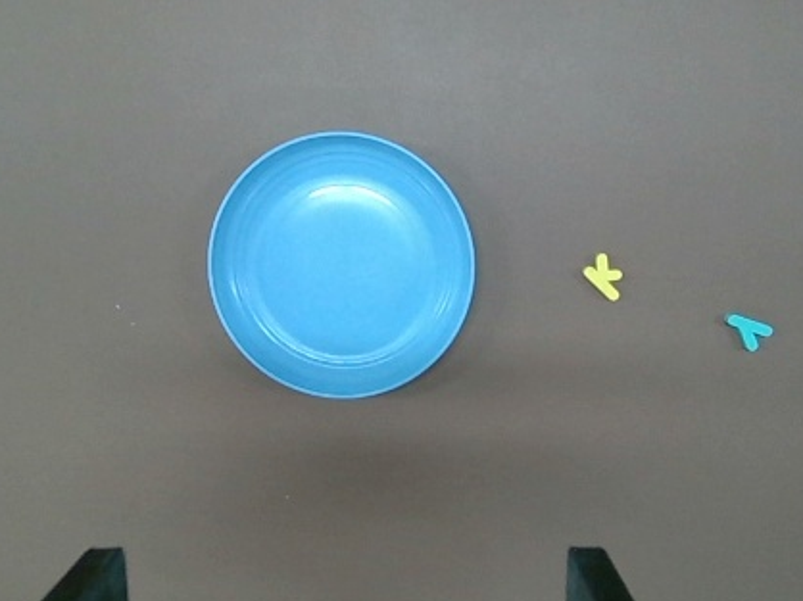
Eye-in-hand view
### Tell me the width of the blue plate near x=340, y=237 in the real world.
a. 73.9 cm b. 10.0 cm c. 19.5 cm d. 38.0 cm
c.

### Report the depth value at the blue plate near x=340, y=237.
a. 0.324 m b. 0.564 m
b.

